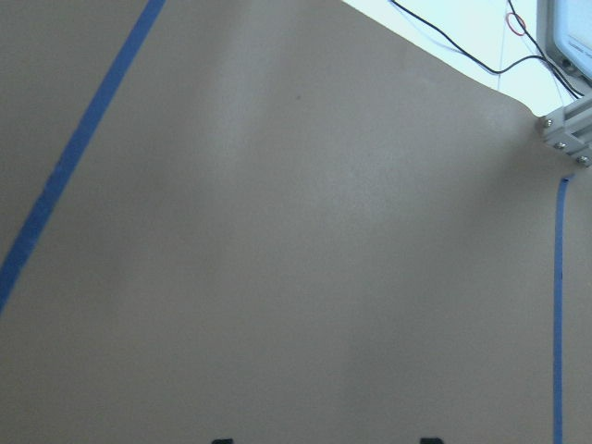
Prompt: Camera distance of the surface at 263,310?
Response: I'd say 276 mm.

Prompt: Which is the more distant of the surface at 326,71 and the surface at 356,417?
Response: The surface at 326,71 is further away.

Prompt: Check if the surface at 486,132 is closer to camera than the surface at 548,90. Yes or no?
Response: yes

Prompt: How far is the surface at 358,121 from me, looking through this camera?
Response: Approximately 352 mm.

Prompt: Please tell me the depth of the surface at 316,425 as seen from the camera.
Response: Maybe 268 mm.

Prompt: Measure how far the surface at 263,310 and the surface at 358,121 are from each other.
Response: About 175 mm, straight-line.

